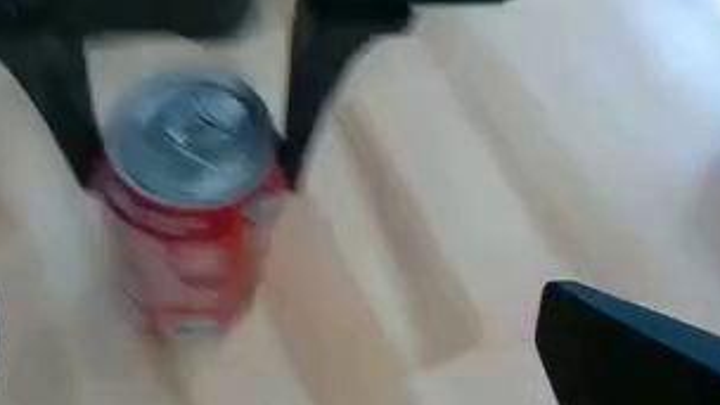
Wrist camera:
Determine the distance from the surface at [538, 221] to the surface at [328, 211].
about 9.9 cm

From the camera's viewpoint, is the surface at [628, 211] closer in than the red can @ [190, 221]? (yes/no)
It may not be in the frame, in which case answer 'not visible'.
no

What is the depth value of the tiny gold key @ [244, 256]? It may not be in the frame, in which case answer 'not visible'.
not visible

